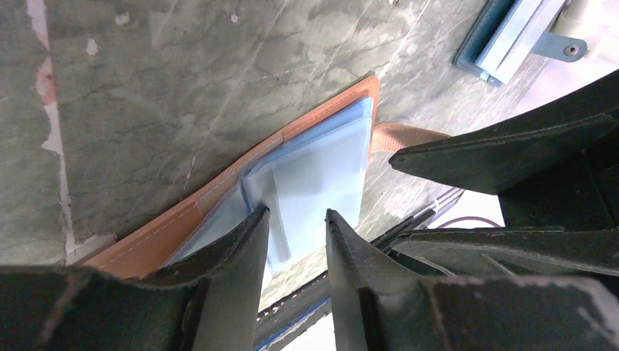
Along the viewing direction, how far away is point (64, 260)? ~9.6 centimeters.
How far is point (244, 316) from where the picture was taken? ~10.7 centimeters.
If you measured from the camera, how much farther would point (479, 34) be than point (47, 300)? ~17.2 centimeters.
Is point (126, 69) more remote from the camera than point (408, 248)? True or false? False.
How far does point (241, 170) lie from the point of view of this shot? ~12.5 centimeters.
